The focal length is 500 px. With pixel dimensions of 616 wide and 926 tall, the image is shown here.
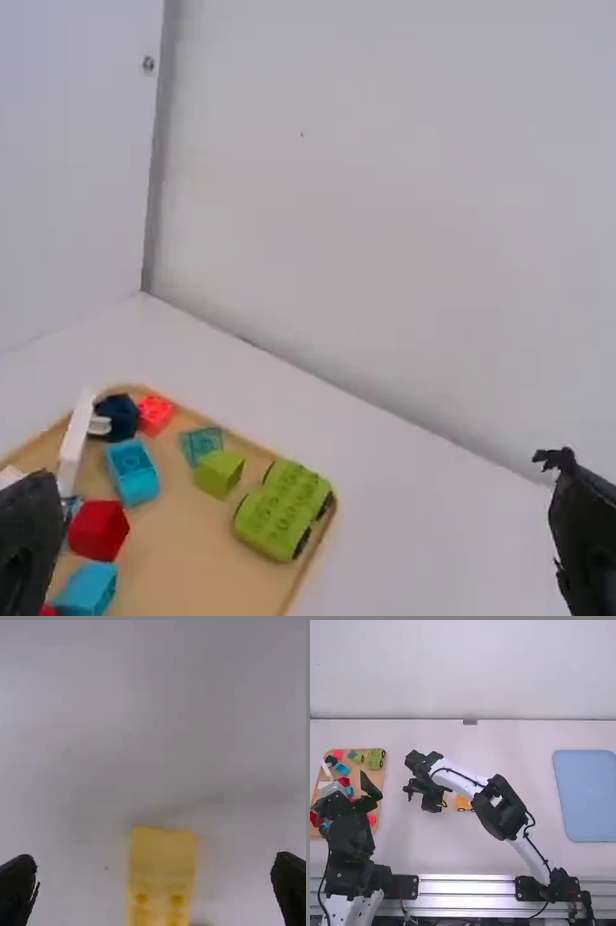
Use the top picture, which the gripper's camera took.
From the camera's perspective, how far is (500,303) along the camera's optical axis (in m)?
0.550

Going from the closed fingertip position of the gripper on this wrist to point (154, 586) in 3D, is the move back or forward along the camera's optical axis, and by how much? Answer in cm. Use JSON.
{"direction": "forward", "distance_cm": 27.1}

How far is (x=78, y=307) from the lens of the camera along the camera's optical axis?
2.064ft

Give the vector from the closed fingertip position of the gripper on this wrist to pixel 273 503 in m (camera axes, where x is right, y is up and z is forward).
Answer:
(-0.029, -0.133, 0.333)

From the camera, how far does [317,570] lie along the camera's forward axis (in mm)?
412

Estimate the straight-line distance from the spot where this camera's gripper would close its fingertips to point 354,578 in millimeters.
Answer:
373

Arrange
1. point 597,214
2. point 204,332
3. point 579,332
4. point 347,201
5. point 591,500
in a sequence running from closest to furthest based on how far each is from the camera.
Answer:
point 591,500
point 597,214
point 579,332
point 347,201
point 204,332

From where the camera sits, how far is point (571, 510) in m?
0.087

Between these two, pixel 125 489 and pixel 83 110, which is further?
pixel 83 110

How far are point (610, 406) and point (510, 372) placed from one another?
4.18 inches

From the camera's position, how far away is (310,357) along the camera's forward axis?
68.0 centimetres

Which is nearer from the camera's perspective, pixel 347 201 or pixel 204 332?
pixel 347 201

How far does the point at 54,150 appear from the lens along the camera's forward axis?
0.510 meters

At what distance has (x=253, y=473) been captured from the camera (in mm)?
480

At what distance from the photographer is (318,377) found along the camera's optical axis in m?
0.686

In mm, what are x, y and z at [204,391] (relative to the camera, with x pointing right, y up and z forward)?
(-119, -96, 577)

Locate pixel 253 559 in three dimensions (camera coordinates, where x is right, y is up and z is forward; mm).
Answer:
(-44, -205, 404)

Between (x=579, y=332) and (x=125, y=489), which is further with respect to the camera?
(x=579, y=332)

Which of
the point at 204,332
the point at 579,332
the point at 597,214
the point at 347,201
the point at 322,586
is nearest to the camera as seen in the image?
the point at 322,586

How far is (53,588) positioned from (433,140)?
51.7 cm

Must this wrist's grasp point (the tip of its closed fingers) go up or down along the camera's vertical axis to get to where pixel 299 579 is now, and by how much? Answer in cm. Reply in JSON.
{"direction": "down", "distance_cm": 18.1}

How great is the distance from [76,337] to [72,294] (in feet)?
0.178

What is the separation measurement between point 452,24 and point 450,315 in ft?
0.978

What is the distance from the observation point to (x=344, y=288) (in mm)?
626

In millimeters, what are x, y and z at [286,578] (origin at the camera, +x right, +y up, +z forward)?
(-17, -216, 395)

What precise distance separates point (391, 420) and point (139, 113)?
1.570 ft

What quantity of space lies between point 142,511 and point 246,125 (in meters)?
0.443
